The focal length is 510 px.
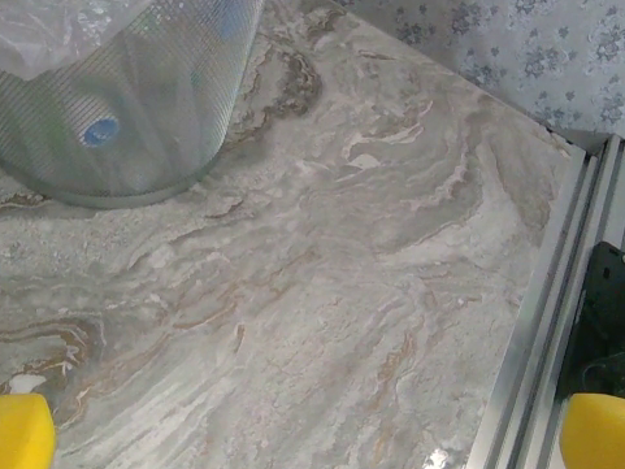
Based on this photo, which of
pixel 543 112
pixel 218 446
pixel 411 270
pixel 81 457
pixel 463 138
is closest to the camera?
pixel 81 457

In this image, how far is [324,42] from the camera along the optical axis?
24.69 inches

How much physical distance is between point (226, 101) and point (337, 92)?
19.4cm

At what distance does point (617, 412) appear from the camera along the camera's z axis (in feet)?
0.27

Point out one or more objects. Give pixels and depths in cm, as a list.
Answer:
- aluminium rail [552, 309]: 49.6 cm
- blue cap [100, 130]: 35.4 cm
- bin [124, 88]: 33.6 cm

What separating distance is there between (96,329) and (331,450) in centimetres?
19.0

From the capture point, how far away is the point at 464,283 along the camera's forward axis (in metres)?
0.48

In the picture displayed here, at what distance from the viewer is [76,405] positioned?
33.3 cm

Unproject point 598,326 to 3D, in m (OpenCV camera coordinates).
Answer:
(0.267, 0.086, 0.480)

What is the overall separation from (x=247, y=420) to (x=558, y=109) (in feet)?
1.98

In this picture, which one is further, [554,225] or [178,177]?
[554,225]

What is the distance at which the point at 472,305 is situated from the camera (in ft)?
1.54

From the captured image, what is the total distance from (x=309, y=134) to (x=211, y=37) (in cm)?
19.8

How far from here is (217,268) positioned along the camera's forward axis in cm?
41.8

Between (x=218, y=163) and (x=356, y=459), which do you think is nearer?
(x=356, y=459)

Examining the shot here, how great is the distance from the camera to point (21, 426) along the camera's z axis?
0.08 meters

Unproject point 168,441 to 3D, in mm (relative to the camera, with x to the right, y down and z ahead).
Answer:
(-96, 138, 337)

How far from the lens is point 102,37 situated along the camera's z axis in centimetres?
27.1
